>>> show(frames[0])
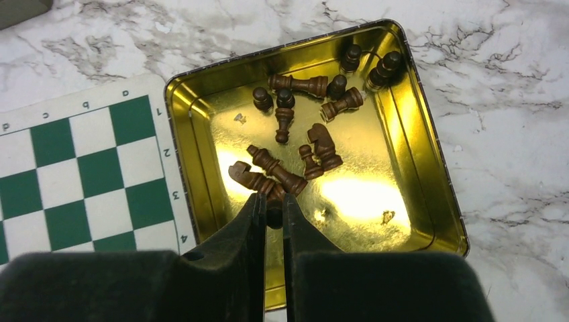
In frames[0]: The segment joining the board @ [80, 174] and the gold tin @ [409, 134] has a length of 27.8 cm.
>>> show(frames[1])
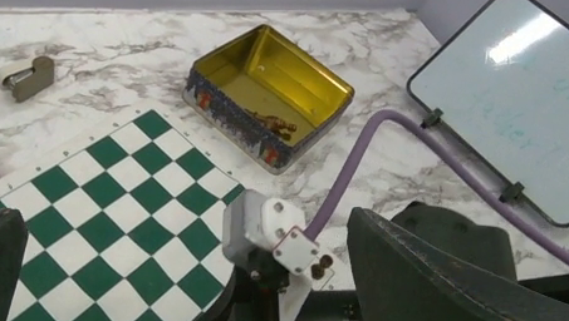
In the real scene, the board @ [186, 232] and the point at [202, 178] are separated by 7.9 cm, point to point.
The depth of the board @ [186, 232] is 57.8 cm.
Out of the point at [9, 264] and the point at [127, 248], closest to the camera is the point at [9, 264].
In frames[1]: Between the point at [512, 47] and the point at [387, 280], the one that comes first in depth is the point at [387, 280].
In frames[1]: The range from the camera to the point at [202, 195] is 61.9 cm.
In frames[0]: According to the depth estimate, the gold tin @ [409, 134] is 22.5 cm from the camera.
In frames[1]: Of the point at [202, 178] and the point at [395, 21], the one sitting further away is the point at [395, 21].
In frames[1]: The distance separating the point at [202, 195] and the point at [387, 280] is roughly 51.1 cm.
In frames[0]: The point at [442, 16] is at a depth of 25.0 cm.
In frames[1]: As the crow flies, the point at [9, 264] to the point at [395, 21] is 98.6 cm.
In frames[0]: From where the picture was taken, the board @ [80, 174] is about 25.1 cm away.
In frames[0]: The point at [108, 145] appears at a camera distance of 25.2 cm.
